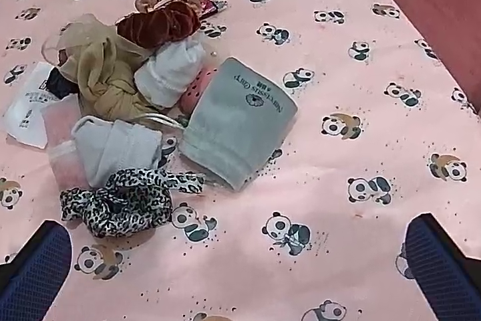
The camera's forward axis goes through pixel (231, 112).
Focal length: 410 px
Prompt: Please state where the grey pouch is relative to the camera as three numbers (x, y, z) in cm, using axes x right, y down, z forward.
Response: 0.6, 1.3, 32.1

